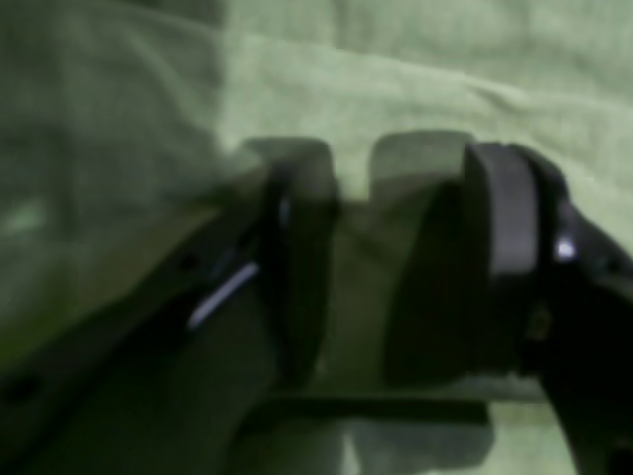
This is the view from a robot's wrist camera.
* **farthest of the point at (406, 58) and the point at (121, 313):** the point at (406, 58)
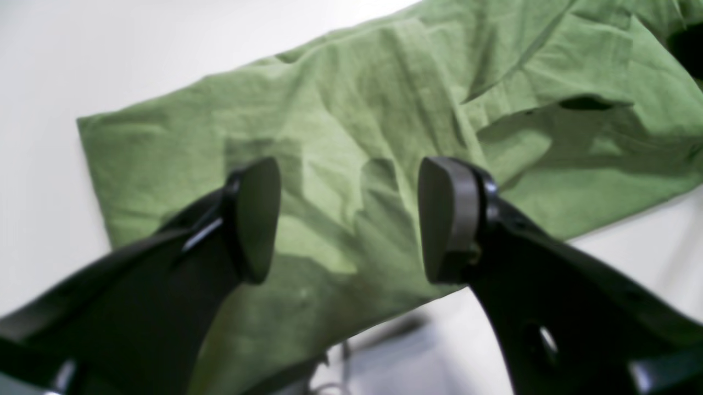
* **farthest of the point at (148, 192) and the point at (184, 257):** the point at (148, 192)
